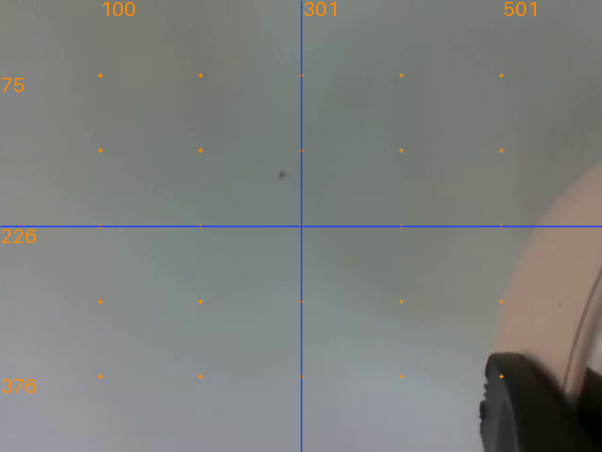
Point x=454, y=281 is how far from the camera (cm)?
About 24.6 cm.
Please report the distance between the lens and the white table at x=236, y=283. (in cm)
About 23.7 cm.
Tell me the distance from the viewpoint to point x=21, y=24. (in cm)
About 21.8 cm.
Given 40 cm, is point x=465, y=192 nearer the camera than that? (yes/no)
Yes.
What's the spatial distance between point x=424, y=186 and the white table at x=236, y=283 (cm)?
About 8.8 cm.
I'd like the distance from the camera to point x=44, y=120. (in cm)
About 22.3 cm.
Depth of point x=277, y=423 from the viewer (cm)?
About 24.5 cm.
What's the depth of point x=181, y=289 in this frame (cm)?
About 23.5 cm.
